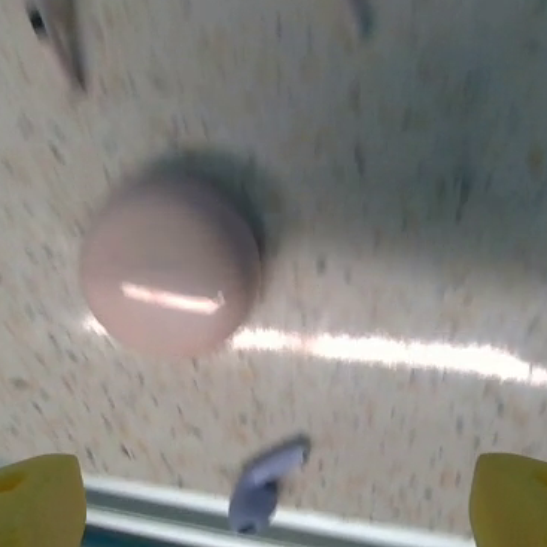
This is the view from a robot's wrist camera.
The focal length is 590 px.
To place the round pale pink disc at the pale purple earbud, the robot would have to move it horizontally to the right in the image.
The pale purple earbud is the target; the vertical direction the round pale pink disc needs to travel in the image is down.
